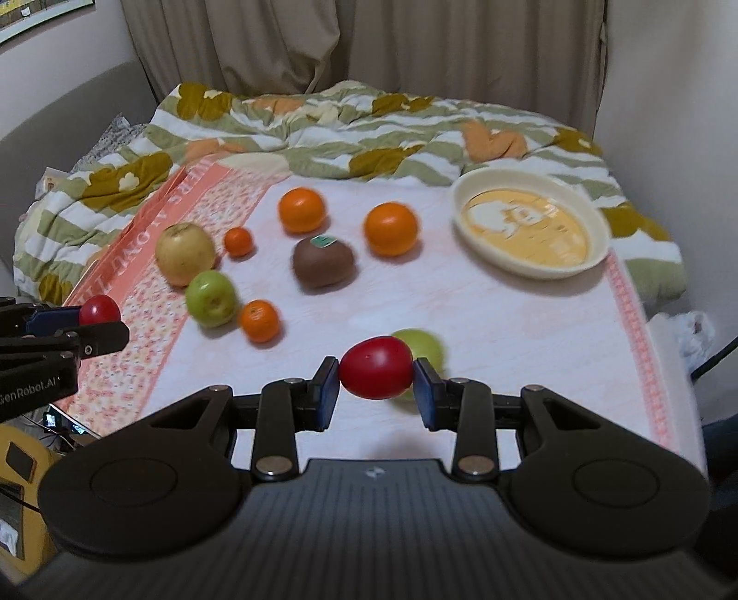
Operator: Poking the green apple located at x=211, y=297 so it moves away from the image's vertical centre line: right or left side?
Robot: right
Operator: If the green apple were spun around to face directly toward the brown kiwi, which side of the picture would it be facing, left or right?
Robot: right
